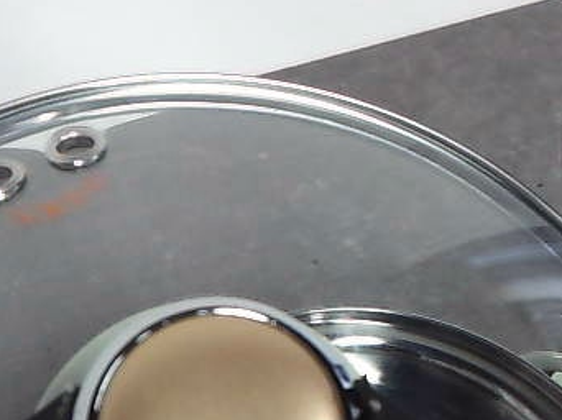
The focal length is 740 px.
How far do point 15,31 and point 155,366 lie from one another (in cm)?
67.2

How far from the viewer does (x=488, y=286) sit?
0.628 ft

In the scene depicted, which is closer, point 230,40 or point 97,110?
point 97,110

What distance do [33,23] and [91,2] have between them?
0.06 m

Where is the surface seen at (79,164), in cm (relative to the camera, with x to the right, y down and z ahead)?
(-5.2, -1.2, 19.2)

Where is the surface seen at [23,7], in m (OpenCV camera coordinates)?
(-0.241, -0.190, 0.698)

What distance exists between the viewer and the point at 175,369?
10.7 cm

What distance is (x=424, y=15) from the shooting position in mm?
947

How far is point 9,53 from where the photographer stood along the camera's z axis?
0.72m

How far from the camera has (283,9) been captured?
84.1 cm

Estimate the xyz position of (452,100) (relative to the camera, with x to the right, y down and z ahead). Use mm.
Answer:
(191, -122, 868)

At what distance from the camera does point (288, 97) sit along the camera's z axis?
202mm

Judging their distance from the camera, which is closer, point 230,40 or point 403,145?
point 403,145

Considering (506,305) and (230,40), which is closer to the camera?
(506,305)

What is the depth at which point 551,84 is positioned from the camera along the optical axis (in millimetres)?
895

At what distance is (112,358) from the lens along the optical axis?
0.361 feet

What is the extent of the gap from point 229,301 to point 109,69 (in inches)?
27.59

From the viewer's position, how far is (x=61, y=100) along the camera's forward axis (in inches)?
7.66

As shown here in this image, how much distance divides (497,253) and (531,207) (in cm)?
1.4

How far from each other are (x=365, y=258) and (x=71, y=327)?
77 mm

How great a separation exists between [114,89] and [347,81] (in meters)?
0.73
